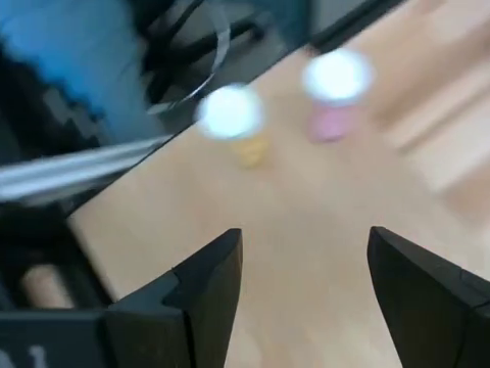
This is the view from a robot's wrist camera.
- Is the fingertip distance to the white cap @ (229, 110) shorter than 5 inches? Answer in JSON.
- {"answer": true}
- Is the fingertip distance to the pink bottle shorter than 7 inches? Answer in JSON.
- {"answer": true}
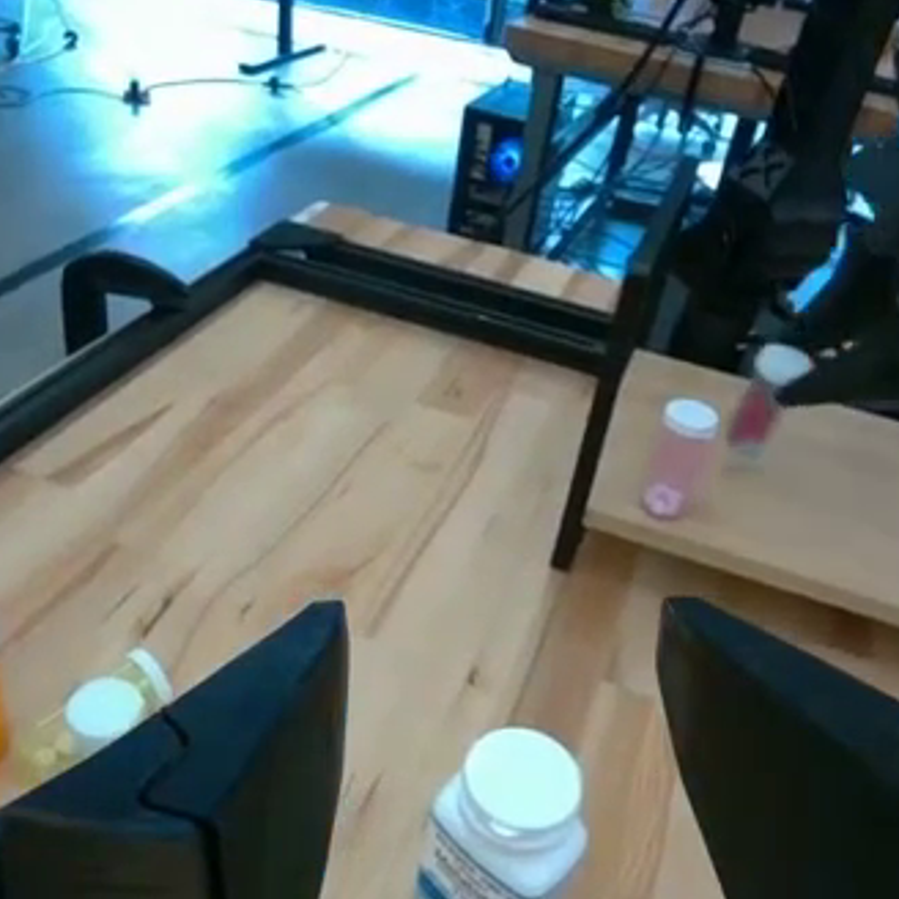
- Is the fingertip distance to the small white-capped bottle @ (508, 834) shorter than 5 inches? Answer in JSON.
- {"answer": false}
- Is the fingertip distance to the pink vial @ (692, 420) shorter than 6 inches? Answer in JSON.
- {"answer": false}
